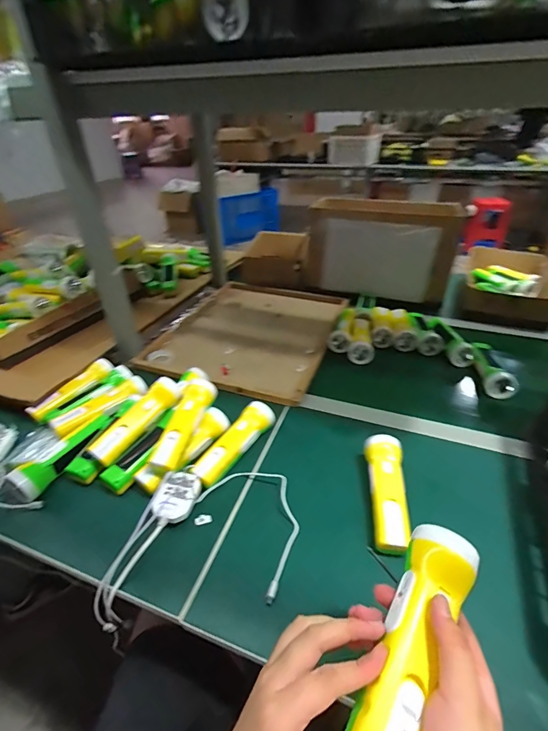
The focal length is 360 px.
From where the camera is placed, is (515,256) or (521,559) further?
(515,256)

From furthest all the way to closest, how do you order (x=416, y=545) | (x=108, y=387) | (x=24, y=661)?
(x=24, y=661), (x=108, y=387), (x=416, y=545)

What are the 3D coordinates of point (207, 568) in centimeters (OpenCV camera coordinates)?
(-8.6, 26.2, 46.5)

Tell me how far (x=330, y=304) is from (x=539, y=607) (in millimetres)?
818

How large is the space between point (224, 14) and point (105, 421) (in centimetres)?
60.1

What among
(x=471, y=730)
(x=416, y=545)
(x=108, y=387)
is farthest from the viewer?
(x=108, y=387)

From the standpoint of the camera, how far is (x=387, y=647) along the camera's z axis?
253mm

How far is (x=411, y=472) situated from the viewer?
56.2 cm

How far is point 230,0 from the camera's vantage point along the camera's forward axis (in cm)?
40.2

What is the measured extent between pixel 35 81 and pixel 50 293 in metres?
0.427

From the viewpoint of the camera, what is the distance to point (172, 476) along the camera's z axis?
1.703 feet

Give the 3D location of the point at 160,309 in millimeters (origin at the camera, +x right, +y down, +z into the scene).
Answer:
(-319, -157, 1013)

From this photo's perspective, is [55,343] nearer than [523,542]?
No

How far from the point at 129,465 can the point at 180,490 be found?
0.115 m

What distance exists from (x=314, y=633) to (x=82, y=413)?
0.546 m

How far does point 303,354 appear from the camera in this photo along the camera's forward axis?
87.5 cm

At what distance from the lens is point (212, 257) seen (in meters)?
1.133

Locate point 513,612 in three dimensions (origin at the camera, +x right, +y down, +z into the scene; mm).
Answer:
(280, 289, 421)

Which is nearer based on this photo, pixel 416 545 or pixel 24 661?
pixel 416 545

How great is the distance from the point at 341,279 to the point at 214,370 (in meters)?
0.566

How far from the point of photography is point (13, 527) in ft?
1.702

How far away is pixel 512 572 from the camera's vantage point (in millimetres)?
454

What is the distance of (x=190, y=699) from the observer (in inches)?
17.35
